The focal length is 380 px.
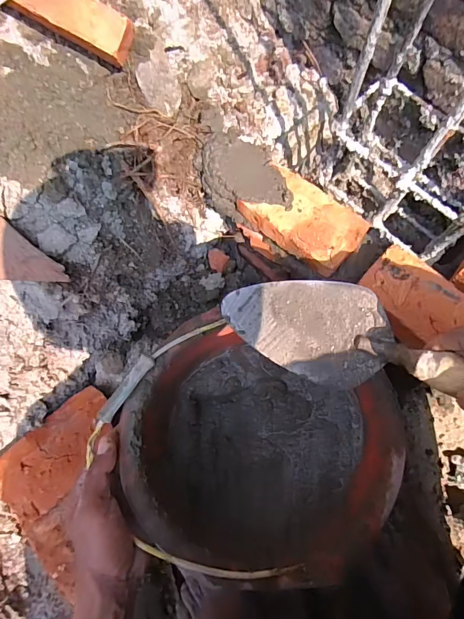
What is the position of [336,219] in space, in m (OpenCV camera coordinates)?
(0.126, -0.110, 0.459)

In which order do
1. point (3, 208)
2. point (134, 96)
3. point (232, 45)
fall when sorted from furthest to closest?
point (232, 45) > point (134, 96) > point (3, 208)

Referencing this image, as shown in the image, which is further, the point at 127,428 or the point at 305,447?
the point at 305,447

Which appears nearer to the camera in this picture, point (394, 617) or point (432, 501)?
point (394, 617)

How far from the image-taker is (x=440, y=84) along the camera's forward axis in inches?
18.17

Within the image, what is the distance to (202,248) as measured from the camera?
1.986 ft

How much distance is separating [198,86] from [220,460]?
0.502m

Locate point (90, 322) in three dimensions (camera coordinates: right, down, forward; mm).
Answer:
(-190, 17, 509)

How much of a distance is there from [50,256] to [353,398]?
15.41 inches

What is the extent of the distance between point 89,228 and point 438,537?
24.80 inches

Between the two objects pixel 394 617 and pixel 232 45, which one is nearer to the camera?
pixel 394 617

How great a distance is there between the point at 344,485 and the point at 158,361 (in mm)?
259

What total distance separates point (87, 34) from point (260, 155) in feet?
0.749

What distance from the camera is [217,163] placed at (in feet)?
1.564

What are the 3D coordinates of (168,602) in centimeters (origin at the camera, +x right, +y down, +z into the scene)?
(-8.3, 38.5, 49.6)

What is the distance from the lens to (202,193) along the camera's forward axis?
20.49 inches

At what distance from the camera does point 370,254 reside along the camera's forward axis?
0.471 meters

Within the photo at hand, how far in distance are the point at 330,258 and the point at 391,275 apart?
0.070 meters

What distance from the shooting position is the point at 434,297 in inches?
16.59

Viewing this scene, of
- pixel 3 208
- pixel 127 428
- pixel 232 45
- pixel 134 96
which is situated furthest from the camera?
pixel 232 45

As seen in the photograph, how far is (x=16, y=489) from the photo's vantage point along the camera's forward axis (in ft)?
1.450

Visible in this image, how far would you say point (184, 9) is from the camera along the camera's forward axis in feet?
1.669

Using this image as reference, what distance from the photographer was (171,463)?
1.491ft
